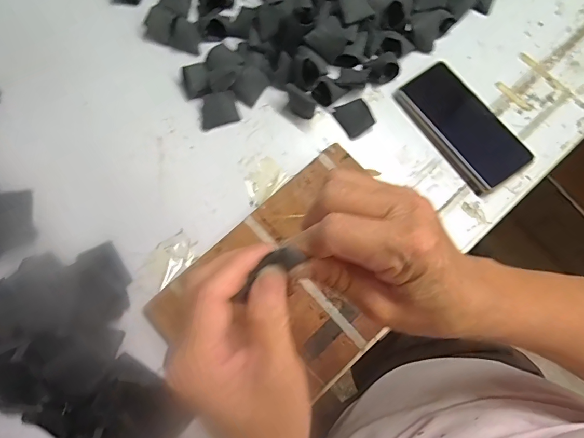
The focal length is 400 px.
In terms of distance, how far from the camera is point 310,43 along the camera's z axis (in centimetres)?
47.2

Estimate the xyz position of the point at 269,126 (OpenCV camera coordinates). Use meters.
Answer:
(-0.027, -0.110, 0.477)

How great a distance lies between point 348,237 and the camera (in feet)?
0.61

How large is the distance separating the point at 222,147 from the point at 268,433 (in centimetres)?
34.3

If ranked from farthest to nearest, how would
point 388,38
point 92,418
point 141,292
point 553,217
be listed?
point 553,217 → point 388,38 → point 141,292 → point 92,418

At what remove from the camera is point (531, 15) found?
0.53 meters

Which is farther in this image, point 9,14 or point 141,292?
point 9,14

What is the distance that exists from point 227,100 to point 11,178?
0.26 metres

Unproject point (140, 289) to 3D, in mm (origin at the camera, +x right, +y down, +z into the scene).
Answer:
(-159, 75, 422)

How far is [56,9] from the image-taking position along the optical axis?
20.43 inches

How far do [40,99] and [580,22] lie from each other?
68.9 cm

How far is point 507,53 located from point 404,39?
0.444ft

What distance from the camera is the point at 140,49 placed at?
19.62 inches

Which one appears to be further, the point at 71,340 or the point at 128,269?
the point at 128,269

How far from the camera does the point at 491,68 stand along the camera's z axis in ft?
1.66

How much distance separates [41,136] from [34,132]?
0.033 ft

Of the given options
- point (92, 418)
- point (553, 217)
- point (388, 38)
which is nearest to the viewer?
point (92, 418)

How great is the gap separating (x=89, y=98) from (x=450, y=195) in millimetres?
443

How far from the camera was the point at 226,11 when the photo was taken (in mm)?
510

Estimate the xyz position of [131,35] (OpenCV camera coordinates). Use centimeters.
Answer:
(-20.4, -23.3, 50.4)

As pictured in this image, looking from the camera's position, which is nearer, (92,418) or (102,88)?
(92,418)

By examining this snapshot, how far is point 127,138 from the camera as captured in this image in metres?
0.47

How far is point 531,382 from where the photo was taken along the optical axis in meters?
0.35
